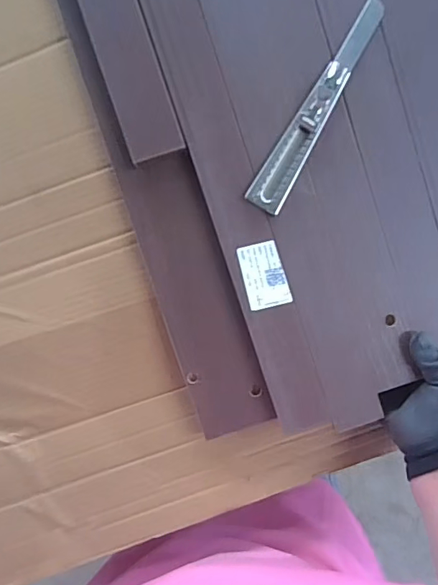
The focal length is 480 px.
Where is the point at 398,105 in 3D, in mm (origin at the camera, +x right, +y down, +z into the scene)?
(165, -168, 437)

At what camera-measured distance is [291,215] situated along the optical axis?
44.3 centimetres

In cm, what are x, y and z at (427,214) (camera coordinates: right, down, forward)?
(19.6, -7.2, 43.6)

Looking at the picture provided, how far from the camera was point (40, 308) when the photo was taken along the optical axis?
1.629 feet

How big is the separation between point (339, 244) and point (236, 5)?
0.23 meters

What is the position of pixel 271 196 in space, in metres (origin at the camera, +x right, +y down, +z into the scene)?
(0.050, -0.084, 0.440)

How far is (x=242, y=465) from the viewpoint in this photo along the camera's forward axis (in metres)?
0.48

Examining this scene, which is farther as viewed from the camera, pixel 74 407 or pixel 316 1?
pixel 74 407

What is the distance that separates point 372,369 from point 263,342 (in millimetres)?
107

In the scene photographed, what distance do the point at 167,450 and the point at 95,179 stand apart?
280mm

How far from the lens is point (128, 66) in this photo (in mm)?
455

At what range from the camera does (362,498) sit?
1152 millimetres

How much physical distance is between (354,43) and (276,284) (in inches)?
8.88

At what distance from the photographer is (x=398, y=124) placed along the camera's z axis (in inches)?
17.23

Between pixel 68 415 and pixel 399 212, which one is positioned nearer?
pixel 399 212

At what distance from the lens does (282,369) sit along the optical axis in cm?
44.2

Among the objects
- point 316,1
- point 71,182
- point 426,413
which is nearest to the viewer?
point 426,413

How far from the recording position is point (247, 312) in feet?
1.46

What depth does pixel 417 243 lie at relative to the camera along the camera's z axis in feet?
1.43

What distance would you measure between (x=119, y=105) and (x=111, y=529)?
0.41 meters

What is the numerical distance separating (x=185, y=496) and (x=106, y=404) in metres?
0.13

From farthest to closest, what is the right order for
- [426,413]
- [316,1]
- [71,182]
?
[71,182] → [316,1] → [426,413]

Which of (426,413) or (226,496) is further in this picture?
(226,496)
